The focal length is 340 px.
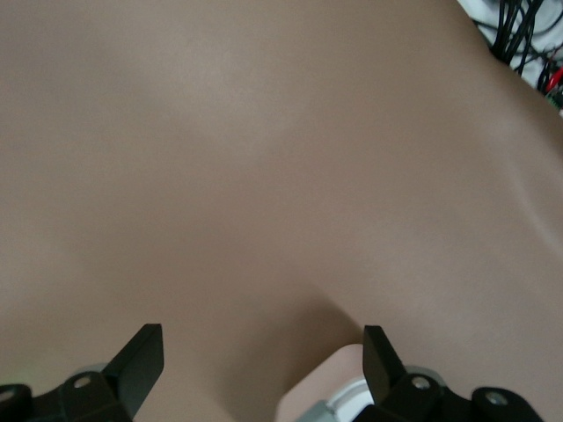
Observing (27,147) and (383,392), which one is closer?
(383,392)

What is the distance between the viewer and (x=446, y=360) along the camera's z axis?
1.786 ft

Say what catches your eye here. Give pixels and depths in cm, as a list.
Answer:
- box [334, 388]: 41.5 cm

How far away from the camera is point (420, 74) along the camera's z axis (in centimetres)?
49.7

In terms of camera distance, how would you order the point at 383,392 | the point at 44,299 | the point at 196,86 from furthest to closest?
1. the point at 44,299
2. the point at 196,86
3. the point at 383,392

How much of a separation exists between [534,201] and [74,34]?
2.397 ft

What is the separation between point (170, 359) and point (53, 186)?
326 mm

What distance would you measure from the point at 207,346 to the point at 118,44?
18.88 inches

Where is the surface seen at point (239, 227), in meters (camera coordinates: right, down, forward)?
(-0.068, 0.019, 0.523)

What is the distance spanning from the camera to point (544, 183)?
1.680ft

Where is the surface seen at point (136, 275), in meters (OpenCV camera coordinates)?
(-0.231, 0.096, 0.533)

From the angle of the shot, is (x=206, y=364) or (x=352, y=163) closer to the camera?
(x=352, y=163)

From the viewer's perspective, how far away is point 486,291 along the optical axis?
532mm

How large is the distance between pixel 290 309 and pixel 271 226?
0.135 metres

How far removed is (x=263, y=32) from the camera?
0.492 meters

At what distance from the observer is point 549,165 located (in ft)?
1.671

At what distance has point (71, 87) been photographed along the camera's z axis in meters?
0.502

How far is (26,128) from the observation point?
50.9cm
